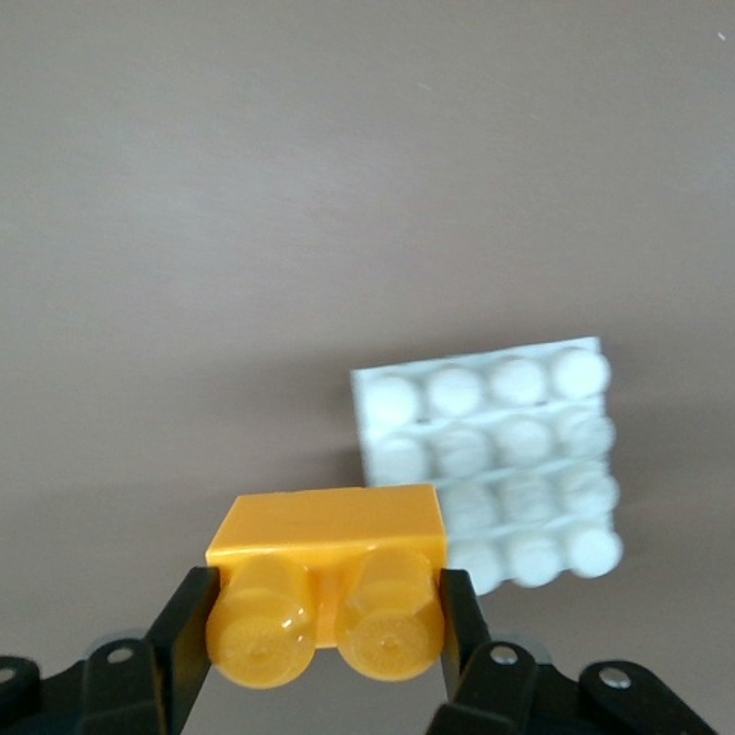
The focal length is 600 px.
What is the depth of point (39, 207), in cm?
29.0
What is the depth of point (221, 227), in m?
0.296
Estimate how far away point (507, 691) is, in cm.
10.2
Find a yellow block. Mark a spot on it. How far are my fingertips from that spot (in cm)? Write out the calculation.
Where the fingertips would meet: pixel (328, 598), depth ≈ 16.4 cm
Yellow block: pixel (325, 567), depth ≈ 15.1 cm
Forward = object depth − fingertip depth = 15.1 − 16.4 = -1.3 cm
Right of the fingertips ≈ 0.0 cm
Down from the fingertips ≈ -1.3 cm
Straight-line distance = √(forward² + right² + down²) = √((-1.3)² + 0.0² + (-1.3)²) = 1.8 cm
